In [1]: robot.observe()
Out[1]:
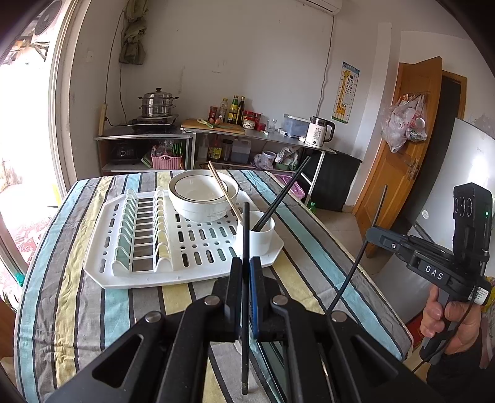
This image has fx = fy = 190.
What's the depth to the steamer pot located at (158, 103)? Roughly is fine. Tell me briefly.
Estimated at 109cm.

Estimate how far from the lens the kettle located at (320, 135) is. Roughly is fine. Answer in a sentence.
I'd estimate 129cm.

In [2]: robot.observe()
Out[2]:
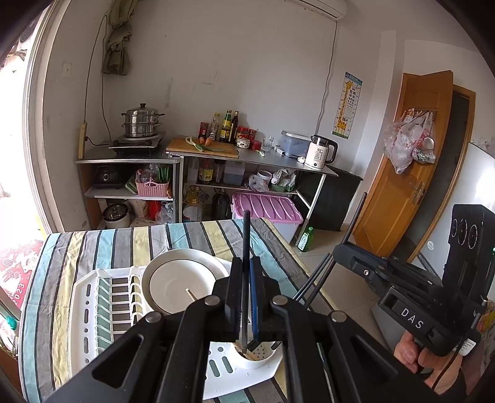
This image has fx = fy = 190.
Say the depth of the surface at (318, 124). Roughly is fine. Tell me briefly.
Looks like 153cm.

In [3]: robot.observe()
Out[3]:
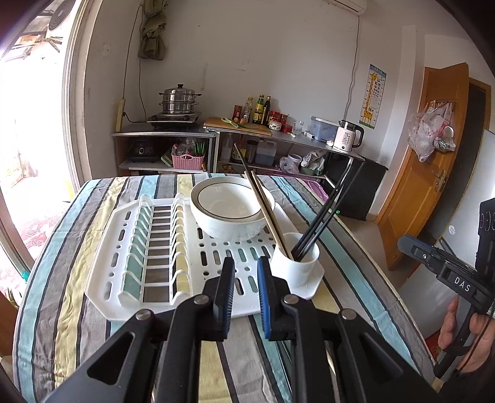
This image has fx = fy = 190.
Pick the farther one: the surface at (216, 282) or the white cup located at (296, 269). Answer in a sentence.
The white cup located at (296, 269) is the farther one.

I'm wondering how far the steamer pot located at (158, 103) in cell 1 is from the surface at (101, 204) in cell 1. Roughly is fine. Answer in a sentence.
It's about 104cm.

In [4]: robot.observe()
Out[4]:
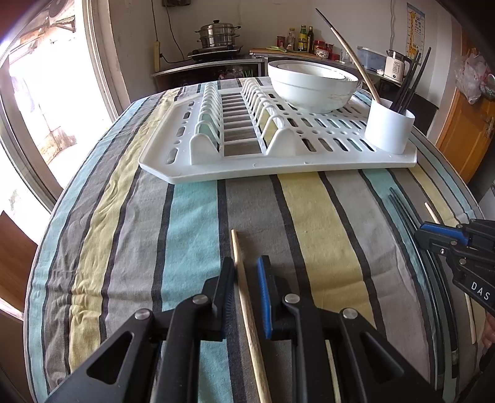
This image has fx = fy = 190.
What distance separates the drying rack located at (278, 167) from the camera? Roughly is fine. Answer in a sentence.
That's 17cm.

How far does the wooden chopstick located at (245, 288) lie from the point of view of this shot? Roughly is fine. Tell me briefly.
12cm, roughly.

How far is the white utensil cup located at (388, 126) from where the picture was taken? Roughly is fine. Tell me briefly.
Maybe 17cm.

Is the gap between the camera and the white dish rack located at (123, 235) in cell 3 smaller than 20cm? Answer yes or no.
No.

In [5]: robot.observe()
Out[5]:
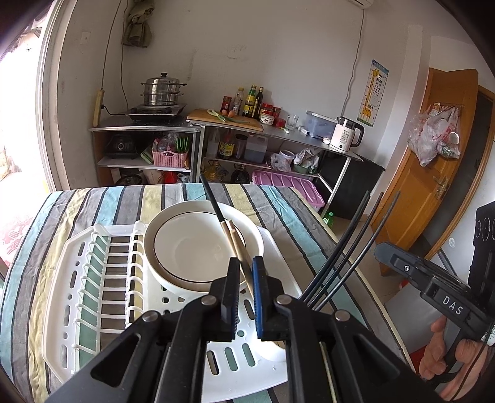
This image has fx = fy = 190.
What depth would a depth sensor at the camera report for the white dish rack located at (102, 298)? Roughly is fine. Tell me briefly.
About 19cm.

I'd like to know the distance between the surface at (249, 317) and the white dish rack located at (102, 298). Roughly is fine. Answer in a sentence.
It comes to 21cm.

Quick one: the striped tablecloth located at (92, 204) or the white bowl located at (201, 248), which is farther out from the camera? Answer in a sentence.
It would be the striped tablecloth.

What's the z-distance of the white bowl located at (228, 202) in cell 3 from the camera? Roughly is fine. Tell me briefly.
Close to 38cm.

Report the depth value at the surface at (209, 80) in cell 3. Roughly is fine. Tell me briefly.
Roughly 126cm.

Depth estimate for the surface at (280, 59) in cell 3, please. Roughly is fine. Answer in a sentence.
That's 117cm.

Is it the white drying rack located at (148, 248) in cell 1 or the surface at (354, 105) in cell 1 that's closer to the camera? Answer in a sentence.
The white drying rack located at (148, 248) in cell 1 is nearer.

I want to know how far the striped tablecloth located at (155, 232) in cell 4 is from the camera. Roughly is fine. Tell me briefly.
Around 15cm.

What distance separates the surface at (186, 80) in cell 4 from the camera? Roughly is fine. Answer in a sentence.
The depth is 107cm.

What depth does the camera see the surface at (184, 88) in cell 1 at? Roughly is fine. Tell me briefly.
131cm.

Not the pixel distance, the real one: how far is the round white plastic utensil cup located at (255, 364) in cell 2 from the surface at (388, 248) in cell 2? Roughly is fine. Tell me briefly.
154cm

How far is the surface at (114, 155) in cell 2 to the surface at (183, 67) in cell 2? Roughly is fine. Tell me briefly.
roughly 83cm

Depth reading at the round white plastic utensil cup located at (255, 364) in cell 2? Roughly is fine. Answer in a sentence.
I'd estimate 22cm.

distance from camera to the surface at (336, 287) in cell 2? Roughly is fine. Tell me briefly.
Somewhere near 130cm.

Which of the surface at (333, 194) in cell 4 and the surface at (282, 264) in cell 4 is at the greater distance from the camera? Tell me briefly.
Probably the surface at (333, 194) in cell 4.

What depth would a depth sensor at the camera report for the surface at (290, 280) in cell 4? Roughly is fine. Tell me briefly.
Roughly 12cm.

